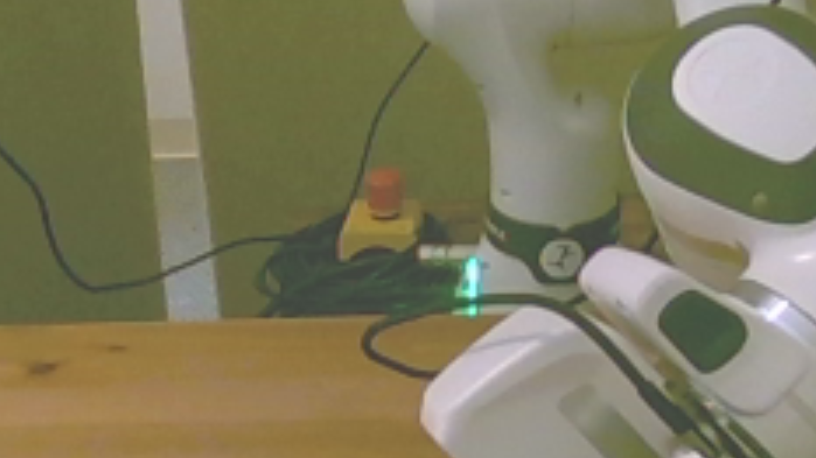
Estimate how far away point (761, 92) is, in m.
0.51
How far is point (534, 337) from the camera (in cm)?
48.6
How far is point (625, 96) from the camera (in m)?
0.56
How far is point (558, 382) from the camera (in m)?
0.49
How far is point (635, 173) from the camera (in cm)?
55.3
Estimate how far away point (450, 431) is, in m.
0.49
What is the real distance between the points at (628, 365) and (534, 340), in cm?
3.5
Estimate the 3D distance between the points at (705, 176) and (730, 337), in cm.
7.3
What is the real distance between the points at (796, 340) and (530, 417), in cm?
9.8
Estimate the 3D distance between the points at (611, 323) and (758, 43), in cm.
13.2
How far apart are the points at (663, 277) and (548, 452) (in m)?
0.07
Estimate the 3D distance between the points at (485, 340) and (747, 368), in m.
0.09
